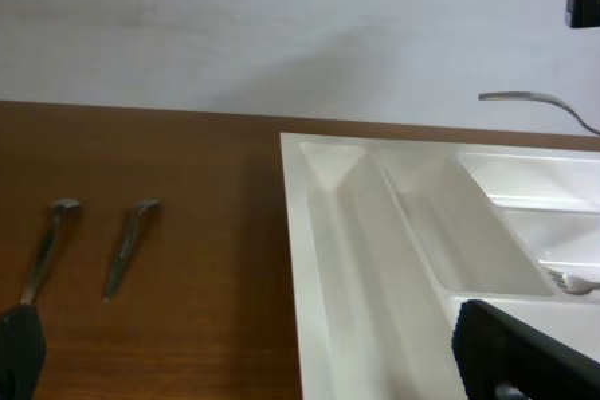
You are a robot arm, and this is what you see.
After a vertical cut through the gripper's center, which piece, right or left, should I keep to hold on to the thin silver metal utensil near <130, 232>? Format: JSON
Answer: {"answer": "left"}
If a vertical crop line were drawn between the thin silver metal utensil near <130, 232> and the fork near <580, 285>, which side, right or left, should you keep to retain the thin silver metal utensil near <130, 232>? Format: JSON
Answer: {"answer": "left"}
